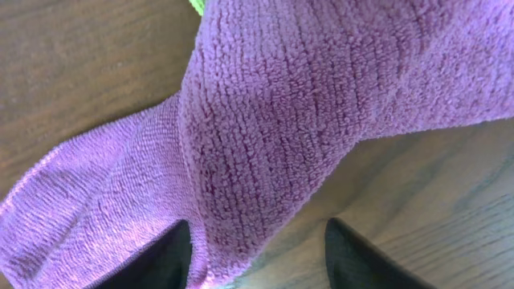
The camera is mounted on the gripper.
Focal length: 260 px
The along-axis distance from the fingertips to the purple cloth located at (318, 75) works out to 0.032 m.
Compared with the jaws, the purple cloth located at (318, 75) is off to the right.
